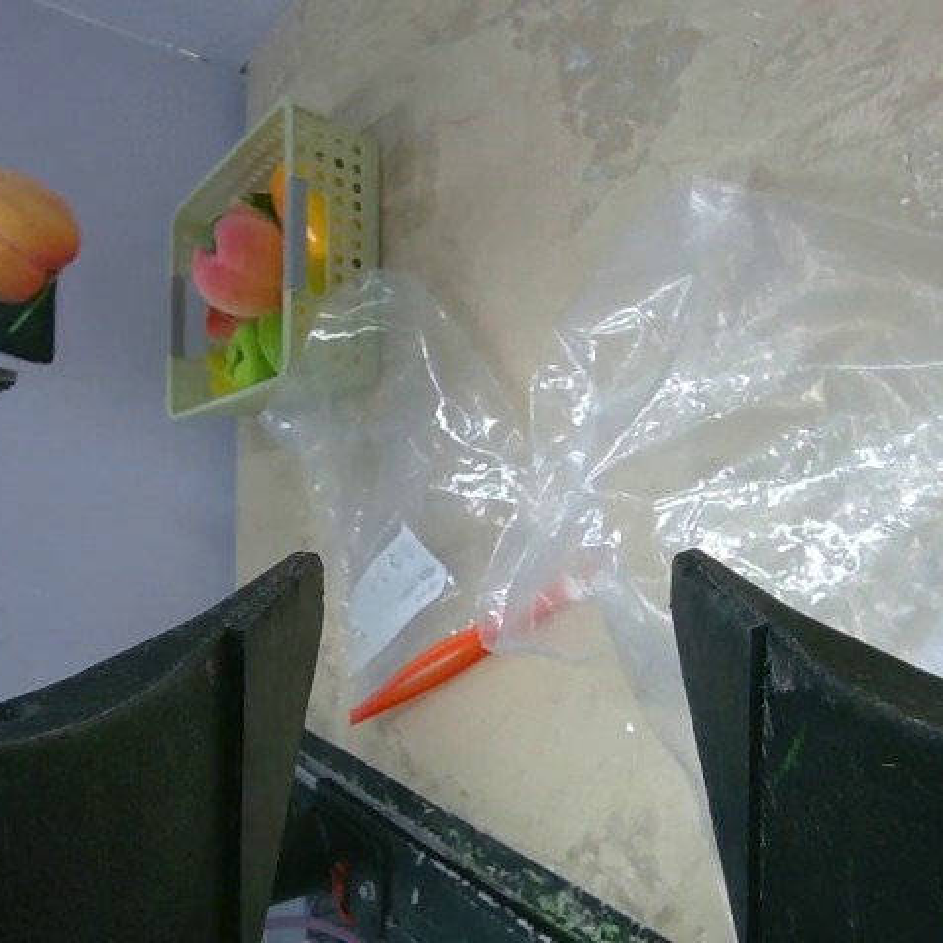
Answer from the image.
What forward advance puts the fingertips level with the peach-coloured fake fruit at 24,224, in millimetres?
298
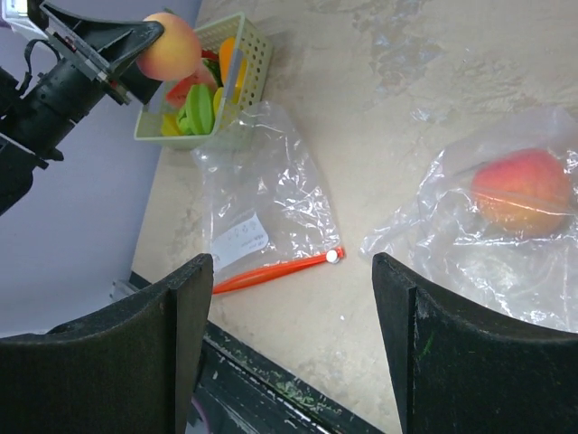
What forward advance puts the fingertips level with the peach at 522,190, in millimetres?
144
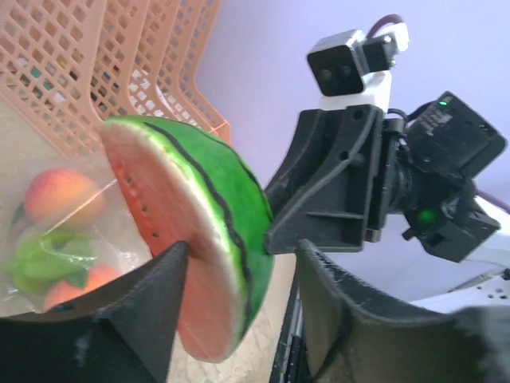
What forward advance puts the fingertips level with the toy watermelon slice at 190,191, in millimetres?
10
